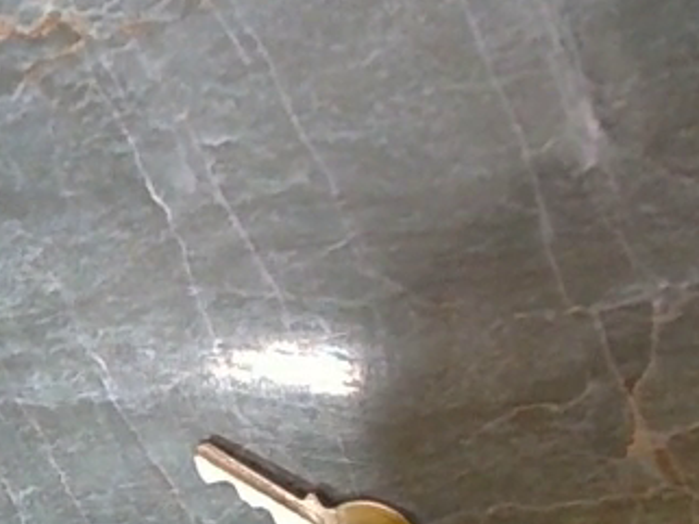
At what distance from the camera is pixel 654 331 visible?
0.07 metres

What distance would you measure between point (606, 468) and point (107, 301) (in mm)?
58

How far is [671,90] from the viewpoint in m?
0.07

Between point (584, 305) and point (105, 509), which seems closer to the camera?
point (584, 305)

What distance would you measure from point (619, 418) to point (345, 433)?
29mm

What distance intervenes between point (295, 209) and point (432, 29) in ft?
0.07

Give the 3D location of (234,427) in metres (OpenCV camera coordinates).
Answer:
(-0.013, 0.019, 0.098)

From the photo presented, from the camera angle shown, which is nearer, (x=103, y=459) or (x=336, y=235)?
(x=336, y=235)

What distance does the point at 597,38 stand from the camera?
0.07 meters

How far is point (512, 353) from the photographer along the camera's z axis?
3.16 inches

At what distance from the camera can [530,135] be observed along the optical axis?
2.88 inches

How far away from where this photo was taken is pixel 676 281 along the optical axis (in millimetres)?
72

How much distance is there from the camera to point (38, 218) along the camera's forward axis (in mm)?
99

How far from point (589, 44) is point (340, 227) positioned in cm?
2.9

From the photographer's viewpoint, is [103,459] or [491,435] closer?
[491,435]

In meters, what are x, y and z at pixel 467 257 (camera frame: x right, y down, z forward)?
(0.011, 0.000, 0.079)

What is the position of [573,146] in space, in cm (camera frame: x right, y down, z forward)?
(1.9, -1.0, 7.2)

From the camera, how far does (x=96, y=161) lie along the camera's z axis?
0.09 metres

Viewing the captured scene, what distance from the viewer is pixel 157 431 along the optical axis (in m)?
0.10

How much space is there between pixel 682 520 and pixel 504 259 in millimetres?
31
